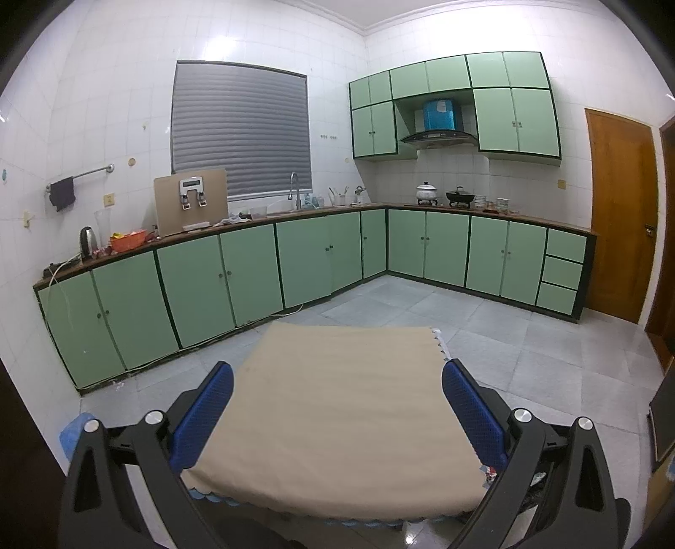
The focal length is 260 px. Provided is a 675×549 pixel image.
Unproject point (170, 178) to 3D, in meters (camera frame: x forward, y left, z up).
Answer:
(1.335, 1.108, 0.712)

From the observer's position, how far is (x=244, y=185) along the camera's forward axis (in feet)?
6.624

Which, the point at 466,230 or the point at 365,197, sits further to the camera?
the point at 365,197

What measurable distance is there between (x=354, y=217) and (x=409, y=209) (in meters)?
0.594

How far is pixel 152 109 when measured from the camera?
1239 millimetres

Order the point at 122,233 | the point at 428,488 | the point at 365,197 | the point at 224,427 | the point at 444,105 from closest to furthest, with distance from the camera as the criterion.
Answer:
the point at 428,488 → the point at 224,427 → the point at 122,233 → the point at 444,105 → the point at 365,197

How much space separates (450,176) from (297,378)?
270.1cm

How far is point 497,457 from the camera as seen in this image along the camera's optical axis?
2.45 inches

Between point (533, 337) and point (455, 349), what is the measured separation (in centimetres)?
67.1

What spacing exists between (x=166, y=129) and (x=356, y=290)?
2.251 m

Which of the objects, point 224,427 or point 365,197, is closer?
point 224,427

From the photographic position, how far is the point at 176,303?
1385mm

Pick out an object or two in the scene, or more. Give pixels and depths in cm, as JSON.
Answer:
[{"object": "beige cloth", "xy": [338, 406], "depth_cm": 50.2}]

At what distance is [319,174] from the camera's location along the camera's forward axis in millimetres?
2560

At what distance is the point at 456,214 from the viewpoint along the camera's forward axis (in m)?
2.098

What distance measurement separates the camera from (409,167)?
2.785m

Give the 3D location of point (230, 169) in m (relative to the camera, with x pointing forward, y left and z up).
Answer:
(1.896, 0.909, 0.988)

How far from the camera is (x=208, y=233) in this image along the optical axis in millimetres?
1451
